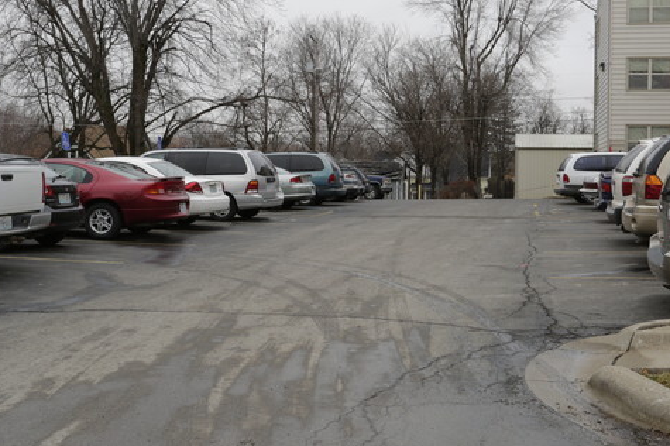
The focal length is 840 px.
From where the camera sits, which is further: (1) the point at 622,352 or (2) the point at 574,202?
(2) the point at 574,202

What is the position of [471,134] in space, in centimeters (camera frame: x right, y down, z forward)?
(1010, -651, 6137)

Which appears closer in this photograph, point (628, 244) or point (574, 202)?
point (628, 244)

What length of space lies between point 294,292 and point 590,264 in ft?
15.2

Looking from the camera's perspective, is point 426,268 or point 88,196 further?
point 88,196

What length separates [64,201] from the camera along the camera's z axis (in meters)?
13.2

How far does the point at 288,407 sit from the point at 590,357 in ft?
8.80

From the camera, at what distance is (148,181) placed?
1522 cm

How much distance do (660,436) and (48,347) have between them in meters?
4.74

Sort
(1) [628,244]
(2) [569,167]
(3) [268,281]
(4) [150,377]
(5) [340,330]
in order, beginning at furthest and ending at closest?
1. (2) [569,167]
2. (1) [628,244]
3. (3) [268,281]
4. (5) [340,330]
5. (4) [150,377]

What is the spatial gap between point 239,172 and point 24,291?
1049 cm

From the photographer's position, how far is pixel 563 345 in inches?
279

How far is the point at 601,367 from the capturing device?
20.0ft

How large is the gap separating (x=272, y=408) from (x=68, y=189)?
905 cm

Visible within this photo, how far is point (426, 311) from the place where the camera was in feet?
27.9

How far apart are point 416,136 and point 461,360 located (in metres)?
57.6

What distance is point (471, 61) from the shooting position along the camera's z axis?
60.2 m

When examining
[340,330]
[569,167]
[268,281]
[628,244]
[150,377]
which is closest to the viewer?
[150,377]

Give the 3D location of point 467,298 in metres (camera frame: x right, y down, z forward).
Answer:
(1.46, 0.83, 9.20)

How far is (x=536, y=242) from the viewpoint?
14900 millimetres

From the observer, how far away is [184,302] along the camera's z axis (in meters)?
9.01

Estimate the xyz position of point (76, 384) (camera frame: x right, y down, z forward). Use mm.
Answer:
(-1772, 1107, 5826)

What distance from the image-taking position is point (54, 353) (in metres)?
6.75
